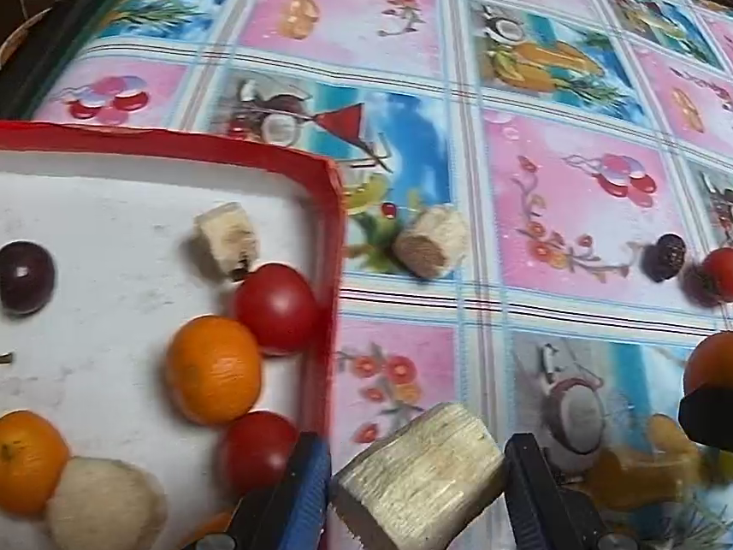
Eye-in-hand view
To bring the tomato at <727, 275> horizontally closer to the pale sugarcane chunk, is moving it rightward in the image the wrong way? Answer: yes
Which way would a fan aimed from the dark date at the pale sugarcane chunk push the air, right or left as seen by the camera? Answer: left
Would the pale sugarcane chunk need a longer hook than the tomato at <727, 275> to pull it in to the camera? Answer: no
If you swept your eyes down from the top edge of the picture, which of the tomato at <727, 275> or the pale sugarcane chunk would you come to first? Answer: the tomato
Which of the tomato at <727, 275> or the pale sugarcane chunk survives longer if the picture is cropped downward from its top? Answer: the pale sugarcane chunk
Would the tomato at <727, 275> appear on the left or right if this photo were shown unmirrored? Answer: right
